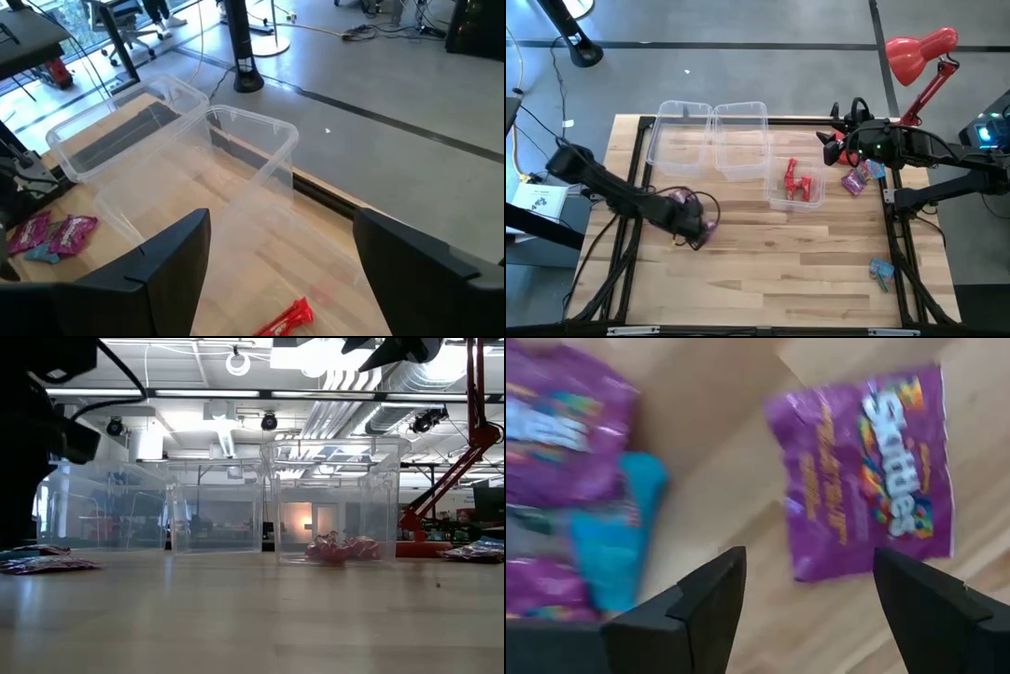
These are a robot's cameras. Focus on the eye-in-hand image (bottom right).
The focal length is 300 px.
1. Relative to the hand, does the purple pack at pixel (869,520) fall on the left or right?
right
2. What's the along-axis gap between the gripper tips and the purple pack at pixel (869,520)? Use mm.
31 millimeters
